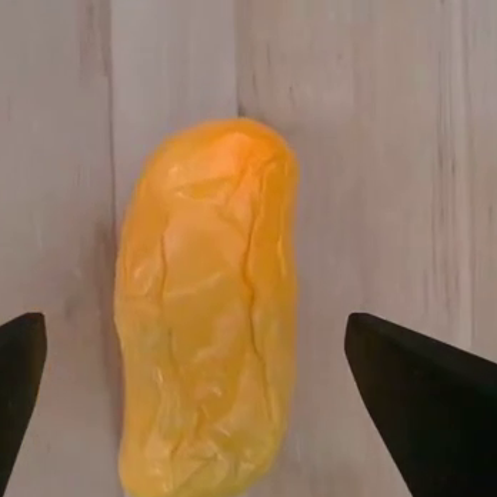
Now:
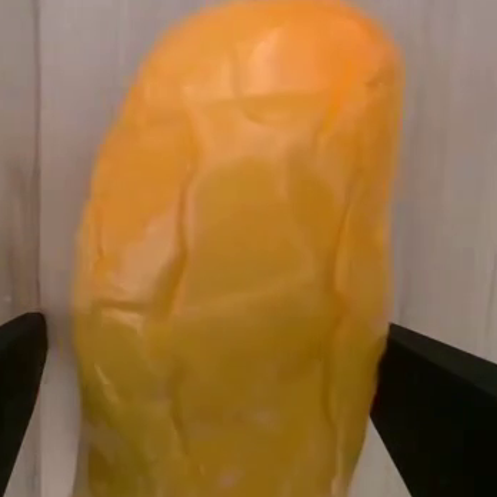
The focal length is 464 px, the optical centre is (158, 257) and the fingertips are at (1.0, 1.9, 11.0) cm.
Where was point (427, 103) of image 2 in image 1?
[363, 171]
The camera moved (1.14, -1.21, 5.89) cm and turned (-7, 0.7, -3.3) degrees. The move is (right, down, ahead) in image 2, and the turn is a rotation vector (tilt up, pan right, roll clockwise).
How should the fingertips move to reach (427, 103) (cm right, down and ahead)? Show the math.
Same point in image 1: (363, 171)
Lens distortion: small
Without the rotation = (363, 171) rotated by (7, -0.7, 3.3) degrees = (368, 124)
Parallax in x = 368 - 427 = -59 px
Pixels from centre = 368 - 158 = 210 px
Depth = (focal length × move right - pixels from centre × move ahead) / parallax = (464 × 1.14 - 210 × 5.89) / (-59) = (528.96 - 1236.9) / (-59) = -707.94 / (-59) = 12.0 cm
Right of the camera = (x - centre x) × depth / focal length = (427 - 158) × 12.0 / 464 = 7.0 cm
Down from the camera = (y - centre y) × depth / focal length = (103 - 257) × 12.0 / 464 = -4.0 cm
Offset = (right, down, depth) - fingertips = (7.0, -4.0, 12.0) - (1.0, 1.9, 11.0) = (6.0, -5.9, 1.0) cm
Between the fingers? no
